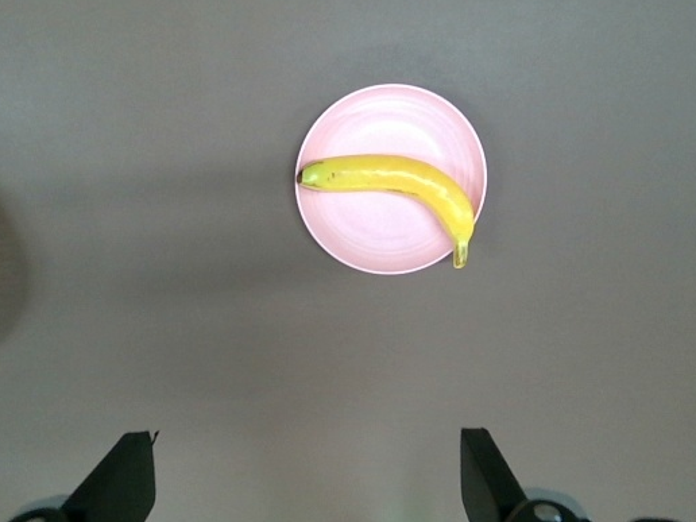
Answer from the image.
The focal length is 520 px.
So how far away from us is the pink plate near <386, 227> in this picture? (in inches) A rough figure will do. 22
From the camera, how far is point <60, 53>? (in inches) A rough figure will do. 21
Is it the case that point <567, 339> is closer to the camera than point <74, 15>? Return a boolean. False
What is the Euclidean distance between point <524, 263> and the pink plate near <386, 227>? (in inches) A rough figure will do. 6
What's the z-distance of point <345, 294> from the camera? (in inches) A rough figure will do. 24
Checking: how far is point <395, 161> from my camera right now? (in inches) A rough figure will do. 21
Is point <524, 263> less than 10 inches out from the lens? Return a boolean. False
please estimate depth for point <383, 46>
(in inches) A rough figure will do. 21
